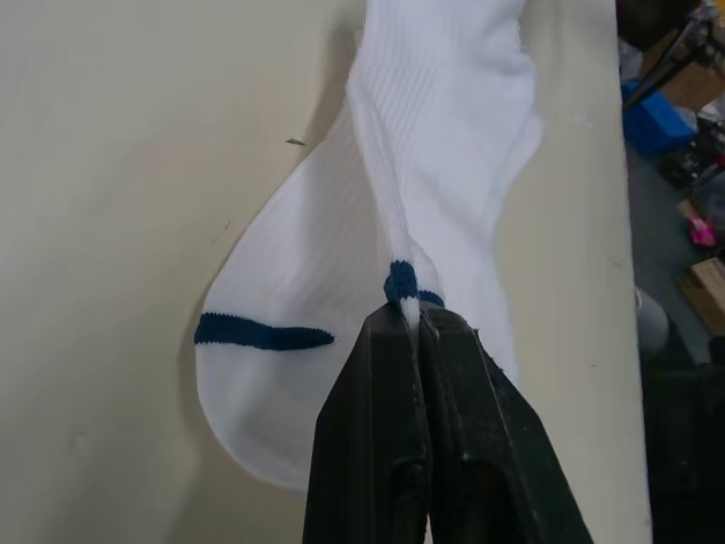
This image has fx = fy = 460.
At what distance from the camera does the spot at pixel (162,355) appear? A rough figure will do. 0.12 meters
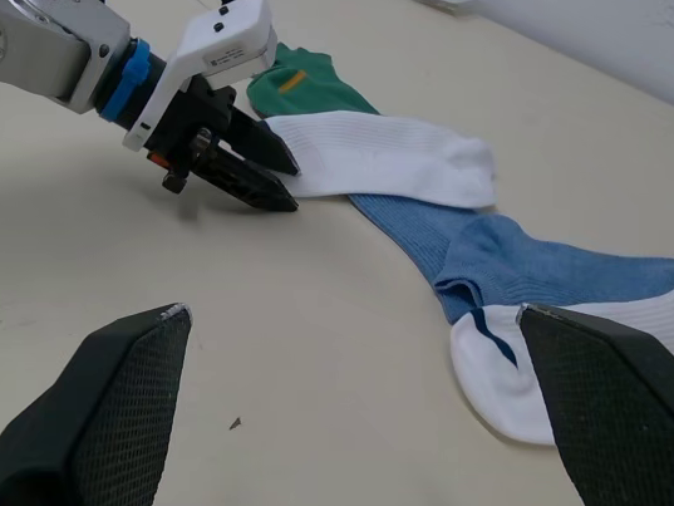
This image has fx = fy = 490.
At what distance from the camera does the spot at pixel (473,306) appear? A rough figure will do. 0.29 meters
